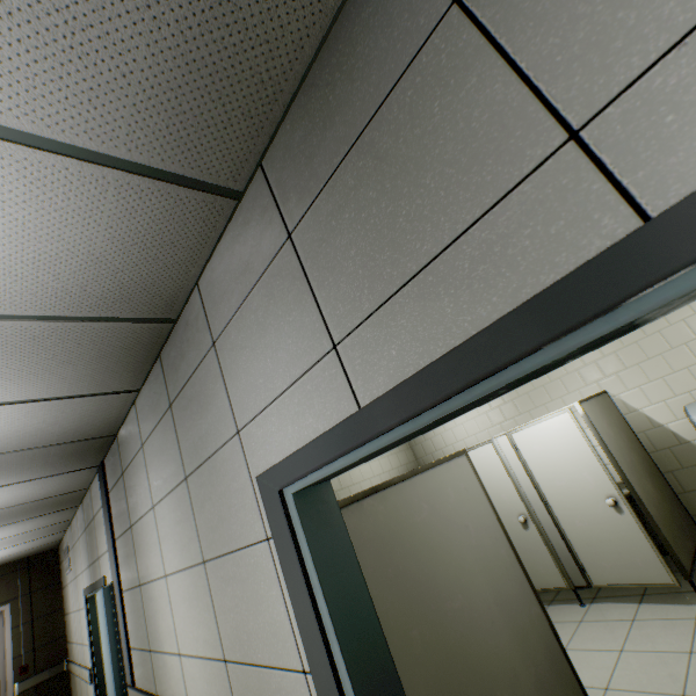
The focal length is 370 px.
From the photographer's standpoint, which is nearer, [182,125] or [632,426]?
[182,125]

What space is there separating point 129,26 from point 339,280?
0.89 meters

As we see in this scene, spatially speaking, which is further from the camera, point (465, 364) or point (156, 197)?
point (156, 197)

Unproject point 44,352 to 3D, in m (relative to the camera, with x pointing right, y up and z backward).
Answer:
(-1.71, -0.02, -2.05)

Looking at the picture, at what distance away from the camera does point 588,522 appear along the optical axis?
4035mm

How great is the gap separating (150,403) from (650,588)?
5.26 metres

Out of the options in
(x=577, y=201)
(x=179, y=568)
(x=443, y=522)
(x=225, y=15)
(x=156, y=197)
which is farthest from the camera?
(x=179, y=568)

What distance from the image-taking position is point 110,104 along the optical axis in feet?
3.73

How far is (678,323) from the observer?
14.5 ft

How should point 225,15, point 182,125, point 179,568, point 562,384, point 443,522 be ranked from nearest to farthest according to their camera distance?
point 225,15, point 182,125, point 443,522, point 179,568, point 562,384

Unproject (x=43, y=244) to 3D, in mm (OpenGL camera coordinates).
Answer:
(-1226, 417, -1466)

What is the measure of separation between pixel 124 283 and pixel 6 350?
2.56ft

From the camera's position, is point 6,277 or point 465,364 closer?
point 465,364

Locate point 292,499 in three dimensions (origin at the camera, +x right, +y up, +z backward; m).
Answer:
(-0.22, -0.59, -1.45)

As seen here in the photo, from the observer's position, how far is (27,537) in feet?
19.8

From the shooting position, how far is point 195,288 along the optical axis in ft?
6.83

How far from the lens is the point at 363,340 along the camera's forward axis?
1146 millimetres

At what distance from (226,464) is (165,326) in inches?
38.6

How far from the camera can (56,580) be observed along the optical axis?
7.71m

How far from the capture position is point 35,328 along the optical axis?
1.87 metres

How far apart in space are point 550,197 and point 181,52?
3.68 ft

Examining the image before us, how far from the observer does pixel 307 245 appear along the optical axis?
4.37 ft

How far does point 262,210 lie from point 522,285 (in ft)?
3.71
